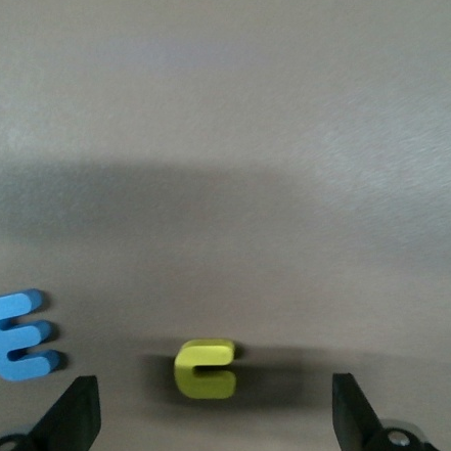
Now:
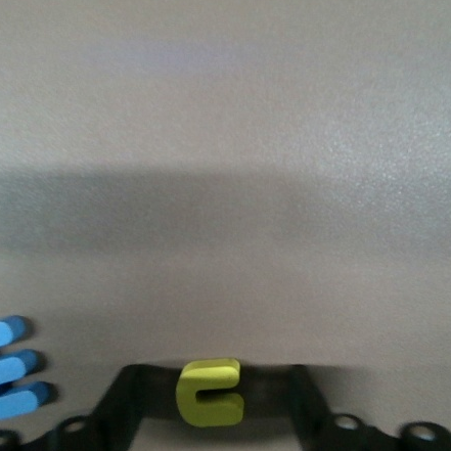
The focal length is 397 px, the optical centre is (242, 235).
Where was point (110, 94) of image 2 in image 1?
[132, 95]
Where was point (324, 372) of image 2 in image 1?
[309, 357]
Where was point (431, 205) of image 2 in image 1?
[413, 212]
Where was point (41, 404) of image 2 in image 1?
[52, 370]
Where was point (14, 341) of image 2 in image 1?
[32, 311]
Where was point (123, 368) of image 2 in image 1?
[128, 342]
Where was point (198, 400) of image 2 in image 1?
[194, 374]
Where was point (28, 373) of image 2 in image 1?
[42, 341]
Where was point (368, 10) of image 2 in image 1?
[368, 34]
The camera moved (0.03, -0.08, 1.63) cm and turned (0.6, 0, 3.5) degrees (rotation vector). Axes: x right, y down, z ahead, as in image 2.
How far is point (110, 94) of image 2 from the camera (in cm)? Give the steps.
In image 1: (132, 95)
Lens distortion: small
With the camera's turn undone = (132, 95) rotated by (-0.6, 0, -3.5) degrees = (124, 107)
Disparity in x = 124 − 110 = 14 px
Pixels from centre = 124 − 242 = -118 px
Depth = (focal length × move right − pixels from centre × move ahead) ÷ disparity = (397 × 0.03 − (-118) × 1.63) ÷ 14 = (11.91 − (-192.34)) ÷ 14 = 204.25 ÷ 14 = 14.6 cm
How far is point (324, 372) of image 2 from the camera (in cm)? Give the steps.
In image 1: (309, 357)
Lens distortion: small
With the camera's turn undone = (309, 357) rotated by (-0.6, 0, -3.5) degrees = (317, 357)
Disparity in y = 357 − 372 = -15 px
Pixels from centre = 357 − 235 = 122 px
Depth = (focal length × move down − pixels from centre × move ahead) ÷ disparity = (397 × (-0.08) − 122 × 1.63) ÷ (-15) = (-31.76 − 198.86) ÷ (-15) = -230.62 ÷ (-15) = 15.4 cm
